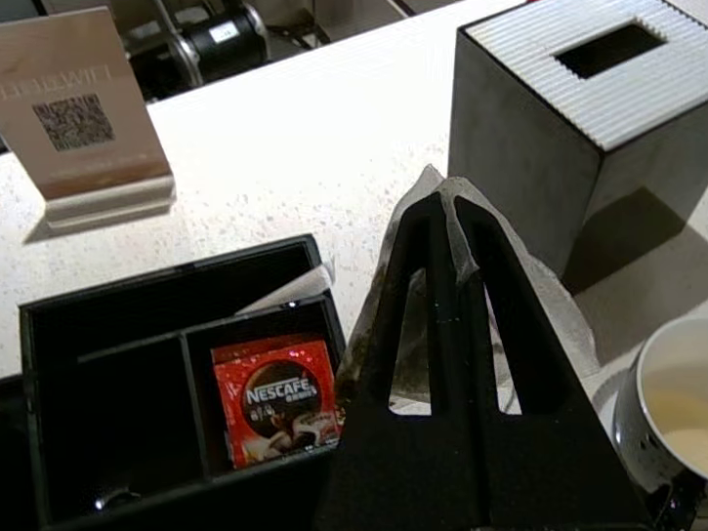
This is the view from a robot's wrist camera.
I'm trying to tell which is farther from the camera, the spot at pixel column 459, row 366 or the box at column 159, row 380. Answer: the box at column 159, row 380
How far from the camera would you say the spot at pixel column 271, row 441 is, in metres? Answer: 0.362m
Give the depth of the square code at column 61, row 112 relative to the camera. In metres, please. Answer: 0.456m
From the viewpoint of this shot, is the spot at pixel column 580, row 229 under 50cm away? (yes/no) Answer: yes
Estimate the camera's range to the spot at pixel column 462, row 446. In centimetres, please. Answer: 7.7cm
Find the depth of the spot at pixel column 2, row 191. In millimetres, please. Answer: 528mm
